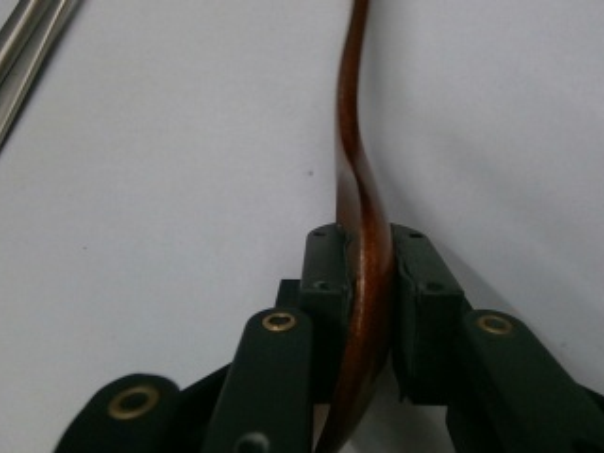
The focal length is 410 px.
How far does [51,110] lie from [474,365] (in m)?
0.172

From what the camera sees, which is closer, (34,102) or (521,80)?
(521,80)

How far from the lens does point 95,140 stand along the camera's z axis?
0.151 m

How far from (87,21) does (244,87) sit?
0.288ft

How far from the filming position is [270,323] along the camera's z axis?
0.070 metres

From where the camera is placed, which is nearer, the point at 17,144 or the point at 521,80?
the point at 521,80

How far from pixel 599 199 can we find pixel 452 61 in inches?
2.33

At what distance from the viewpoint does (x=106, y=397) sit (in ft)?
0.192

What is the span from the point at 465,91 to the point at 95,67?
140 mm

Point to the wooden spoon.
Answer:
[357, 170]

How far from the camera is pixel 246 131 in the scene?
0.136 metres

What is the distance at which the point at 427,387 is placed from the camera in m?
0.071

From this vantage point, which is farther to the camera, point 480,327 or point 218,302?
point 218,302

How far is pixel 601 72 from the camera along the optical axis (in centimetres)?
11.3

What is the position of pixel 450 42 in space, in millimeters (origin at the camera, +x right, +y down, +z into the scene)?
(48, -59, 129)

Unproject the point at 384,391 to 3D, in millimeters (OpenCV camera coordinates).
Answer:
(17, 33, 82)

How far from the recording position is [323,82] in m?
0.136

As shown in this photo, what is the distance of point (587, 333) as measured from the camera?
0.091 m
